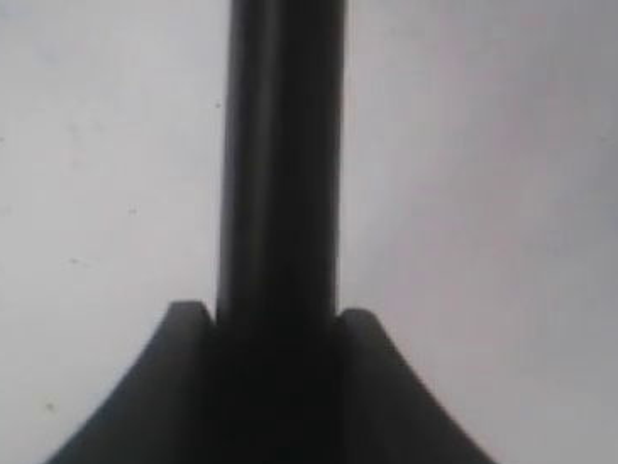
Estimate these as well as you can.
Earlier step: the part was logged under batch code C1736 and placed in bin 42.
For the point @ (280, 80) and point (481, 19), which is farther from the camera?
Point (481, 19)
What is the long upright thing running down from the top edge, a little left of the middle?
A dark rod or tube
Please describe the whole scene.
A smooth, dark rod-like object runs from the top of the picture down to the bottom, where two dark gripper fingers sit on either side of it. Behind it is a plain, pale surface with a few small dark specks. The picture is somewhat blurry.
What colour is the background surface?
The background is a pale greyish white.
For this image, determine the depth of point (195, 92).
Approx. 164 millimeters
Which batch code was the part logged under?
C1736
